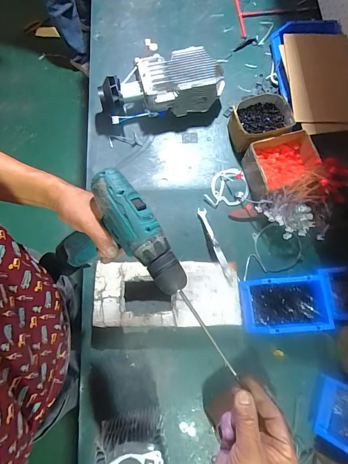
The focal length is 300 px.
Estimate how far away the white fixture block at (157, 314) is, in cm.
71.1
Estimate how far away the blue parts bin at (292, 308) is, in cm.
70.0
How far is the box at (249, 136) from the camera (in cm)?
82.2
